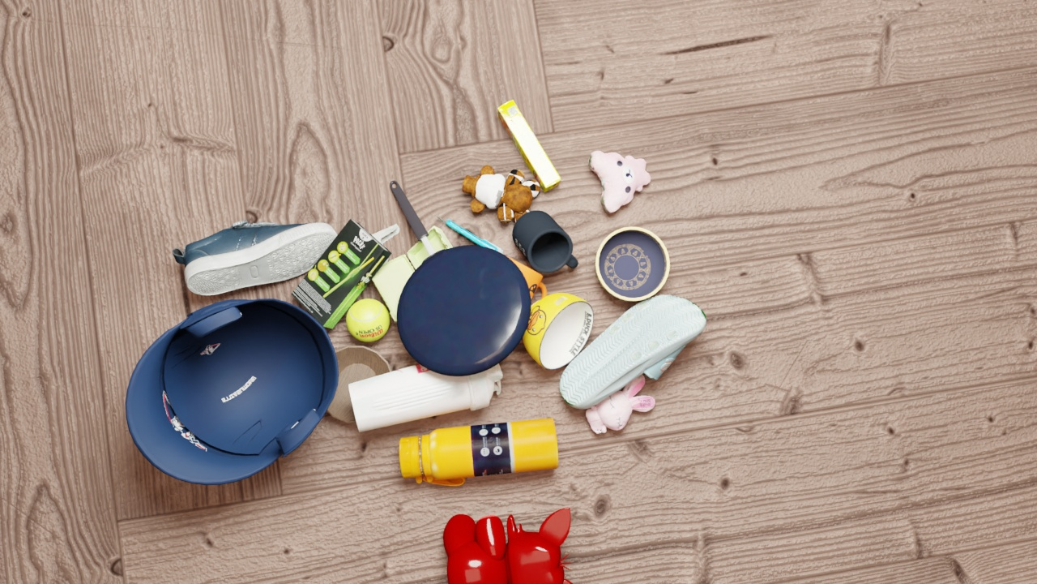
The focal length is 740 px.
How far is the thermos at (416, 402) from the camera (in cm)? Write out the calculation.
Edge pixels: (351, 405), (503, 377)
Actual span parallel to the image plane ≈ 22.7 cm
Span in pixels = √((503 − 351)² + (405 − 377)²) = 155 px
Distance = focal length × actual span / span in pixels = 740 × 22.7 / 155 = 108.4 cm
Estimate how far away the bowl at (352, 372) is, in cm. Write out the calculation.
Edge pixels: (372, 349), (327, 413)
Actual span parallel to the image plane ≈ 12.0 cm
Span in pixels = √((372 − 327)² + (413 − 349)²) = 78 px
Distance = focal length × actual span / span in pixels = 740 × 12.0 / 78 = 113.8 cm
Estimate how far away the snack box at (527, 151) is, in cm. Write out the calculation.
Edge pixels: (503, 103), (554, 188)
Actual span parallel to the image plane ≈ 15.5 cm
Span in pixels = √((554 − 503)² + (188 − 103)²) = 99 px
Distance = focal length × actual span / span in pixels = 740 × 15.5 / 99 = 115.9 cm
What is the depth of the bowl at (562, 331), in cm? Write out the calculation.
Edge pixels: (556, 292), (556, 369)
Actual span parallel to the image plane ≈ 11.5 cm
Span in pixels = 369 − 292 = 77 px
Distance = focal length × actual span / span in pixels = 740 × 11.5 / 77 = 110.5 cm
